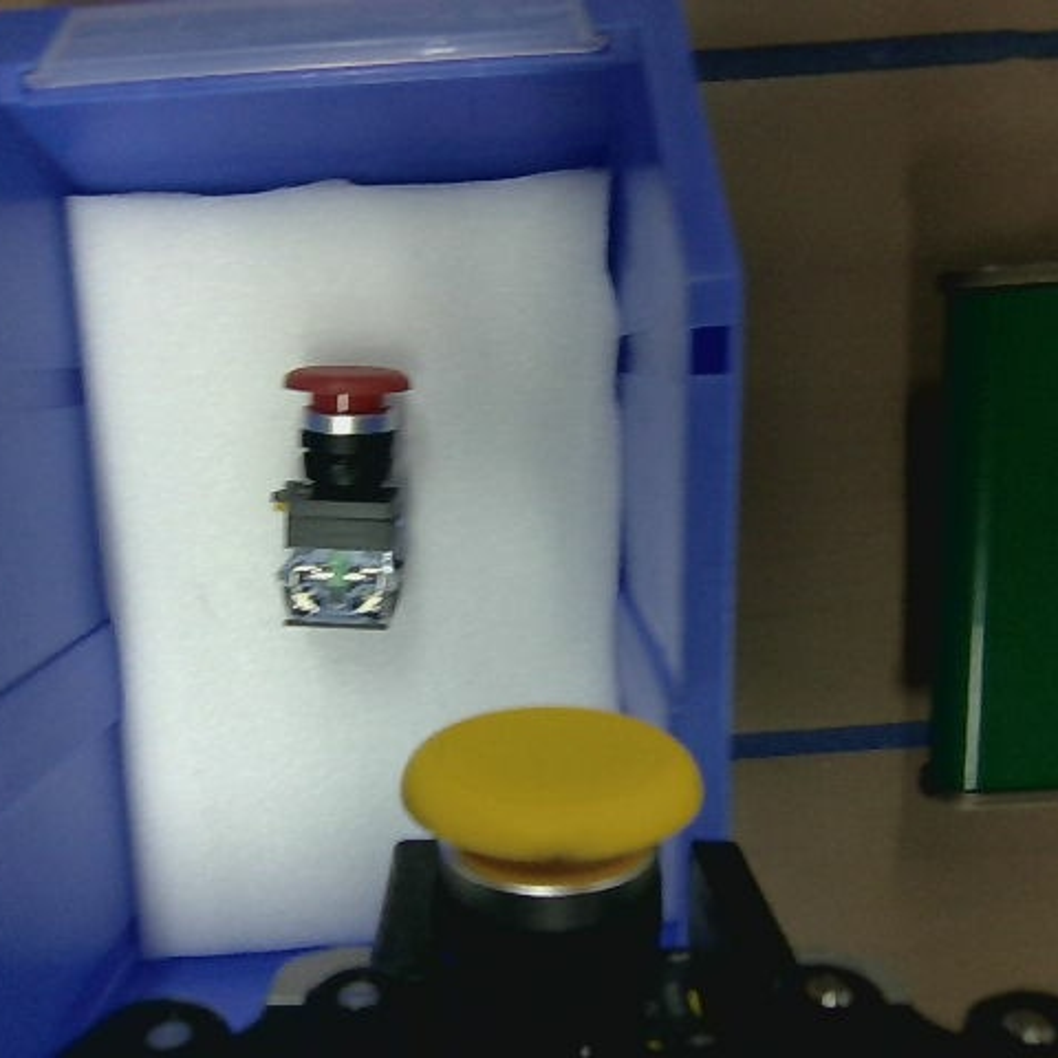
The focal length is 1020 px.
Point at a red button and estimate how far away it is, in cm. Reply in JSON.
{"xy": [342, 391], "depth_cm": 29.4}
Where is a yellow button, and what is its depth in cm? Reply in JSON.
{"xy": [552, 783], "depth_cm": 13.1}
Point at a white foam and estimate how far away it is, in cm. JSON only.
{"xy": [272, 732], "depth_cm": 35.0}
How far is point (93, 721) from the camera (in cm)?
32.6
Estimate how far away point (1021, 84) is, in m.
0.343
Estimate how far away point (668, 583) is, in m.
0.247
